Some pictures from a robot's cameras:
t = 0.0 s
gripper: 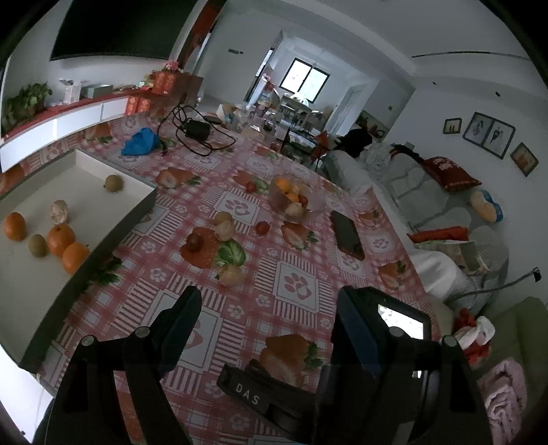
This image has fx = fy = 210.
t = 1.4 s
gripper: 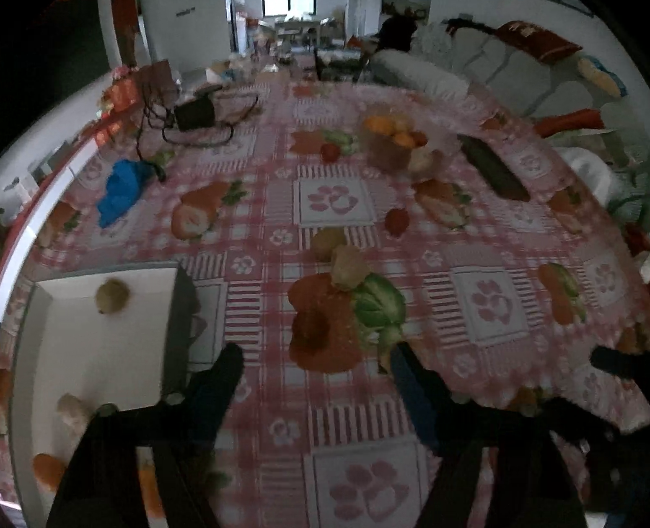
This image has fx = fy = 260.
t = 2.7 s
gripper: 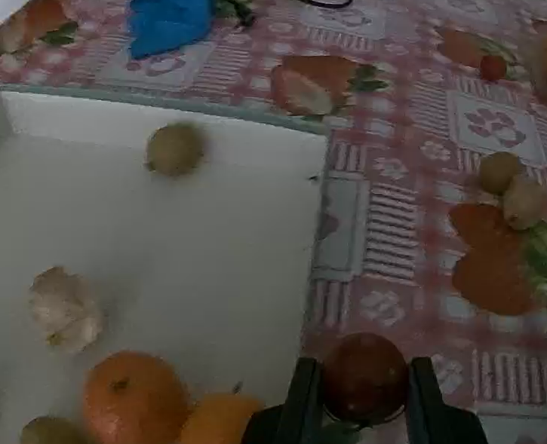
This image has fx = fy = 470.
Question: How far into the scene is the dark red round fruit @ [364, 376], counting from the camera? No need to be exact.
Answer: about 10 centimetres

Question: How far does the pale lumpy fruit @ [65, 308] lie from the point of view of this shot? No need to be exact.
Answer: about 17 centimetres

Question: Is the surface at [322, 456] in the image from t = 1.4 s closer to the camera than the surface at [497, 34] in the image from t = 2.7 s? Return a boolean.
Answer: true

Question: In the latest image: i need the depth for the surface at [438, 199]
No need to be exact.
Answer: about 25 centimetres

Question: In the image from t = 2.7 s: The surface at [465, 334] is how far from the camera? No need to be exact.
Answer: about 20 centimetres

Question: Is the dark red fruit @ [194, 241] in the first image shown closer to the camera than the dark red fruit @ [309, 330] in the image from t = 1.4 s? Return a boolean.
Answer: false

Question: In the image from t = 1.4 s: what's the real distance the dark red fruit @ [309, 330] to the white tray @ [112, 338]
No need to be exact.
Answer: about 16 centimetres

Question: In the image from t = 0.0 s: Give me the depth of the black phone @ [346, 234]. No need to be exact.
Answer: about 48 centimetres

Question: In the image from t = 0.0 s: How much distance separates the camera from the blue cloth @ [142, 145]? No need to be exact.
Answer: about 36 centimetres

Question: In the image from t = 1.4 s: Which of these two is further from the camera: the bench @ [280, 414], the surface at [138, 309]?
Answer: the surface at [138, 309]

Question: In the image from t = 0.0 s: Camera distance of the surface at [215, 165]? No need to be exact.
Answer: about 45 centimetres

